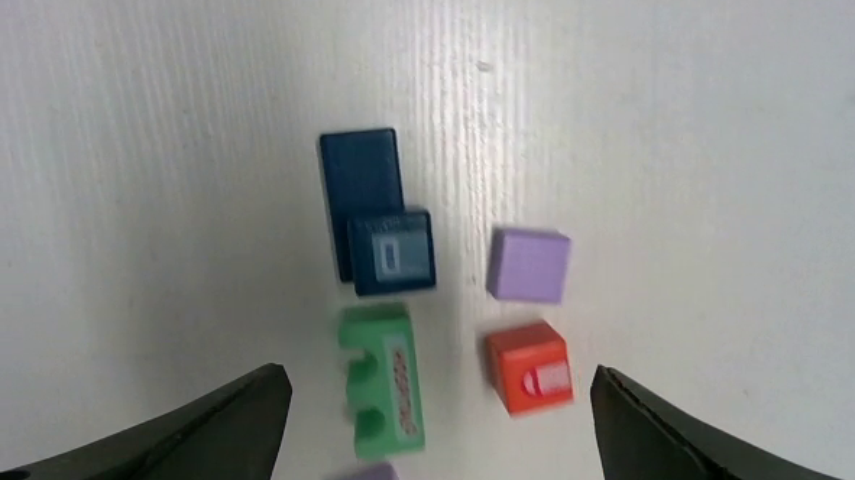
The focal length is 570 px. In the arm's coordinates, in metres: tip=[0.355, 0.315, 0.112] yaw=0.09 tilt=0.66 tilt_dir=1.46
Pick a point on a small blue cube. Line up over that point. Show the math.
Small blue cube: pixel (391, 250)
Going straight down, the gripper lands at: (412, 295)
Error right in the image ≈ -0.010 m
Error up in the image ≈ 0.025 m
Image right, in the arm's axes = (cos(yaw), sin(yaw)) = (cos(0.09), sin(0.09)) = (0.996, 0.090)
Image up, in the arm's axes = (-sin(yaw), cos(yaw)) = (-0.090, 0.996)
Move = error right · image right + error up · image up = -0.010 · (0.996, 0.090) + 0.025 · (-0.090, 0.996) = (-0.012, 0.024) m
Goal = tip + move = (0.355, 0.315) + (-0.012, 0.024) = (0.343, 0.339) m
Length of the move = √((-0.012)² + 0.024²) = 0.027 m
Lined up before moving (within 0.02 m)? 0.027 ≥ 0.02, so no
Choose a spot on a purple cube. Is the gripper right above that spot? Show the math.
Purple cube: pixel (528, 265)
Going straight down, the gripper lands at: (412, 295)
Error right in the image ≈ 0.050 m
Error up in the image ≈ 0.015 m
Image right, in the arm's axes = (cos(yaw), sin(yaw)) = (cos(0.09), sin(0.09)) = (0.996, 0.090)
Image up, in the arm's axes = (-sin(yaw), cos(yaw)) = (-0.090, 0.996)
Move = error right · image right + error up · image up = 0.050 · (0.996, 0.090) + 0.015 · (-0.090, 0.996) = (0.048, 0.019) m
Goal = tip + move = (0.355, 0.315) + (0.048, 0.019) = (0.403, 0.334) m
Length of the move = √(0.048² + 0.019²) = 0.052 m
Lined up (within 0.02 m)? 0.052 ≥ 0.02, so no
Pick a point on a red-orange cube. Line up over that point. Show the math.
Red-orange cube: pixel (528, 369)
Going straight down, the gripper lands at: (412, 295)
Error right in the image ≈ 0.047 m
Error up in the image ≈ -0.027 m
Image right, in the arm's axes = (cos(yaw), sin(yaw)) = (cos(0.09), sin(0.09)) = (0.996, 0.090)
Image up, in the arm's axes = (-sin(yaw), cos(yaw)) = (-0.090, 0.996)
Move = error right · image right + error up · image up = 0.047 · (0.996, 0.090) + (-0.027) · (-0.090, 0.996) = (0.049, -0.023) m
Goal = tip + move = (0.355, 0.315) + (0.049, -0.023) = (0.404, 0.292) m
Length of the move = √(0.049² + (-0.023)²) = 0.054 m
Lined up before moving (within 0.02 m)? 0.054 ≥ 0.02, so no
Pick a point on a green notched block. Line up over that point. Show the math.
Green notched block: pixel (384, 380)
Going straight down, the gripper lands at: (412, 295)
Error right in the image ≈ -0.014 m
Error up in the image ≈ -0.030 m
Image right, in the arm's axes = (cos(yaw), sin(yaw)) = (cos(0.09), sin(0.09)) = (0.996, 0.090)
Image up, in the arm's axes = (-sin(yaw), cos(yaw)) = (-0.090, 0.996)
Move = error right · image right + error up · image up = -0.014 · (0.996, 0.090) + (-0.030) · (-0.090, 0.996) = (-0.011, -0.031) m
Goal = tip + move = (0.355, 0.315) + (-0.011, -0.031) = (0.344, 0.284) m
Length of the move = √((-0.011)² + (-0.031)²) = 0.033 m
Lined up before moving (within 0.02 m)? 0.033 ≥ 0.02, so no
